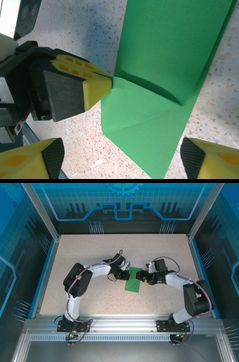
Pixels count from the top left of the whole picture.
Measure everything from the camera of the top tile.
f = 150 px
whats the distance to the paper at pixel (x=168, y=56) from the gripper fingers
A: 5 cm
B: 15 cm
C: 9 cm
C
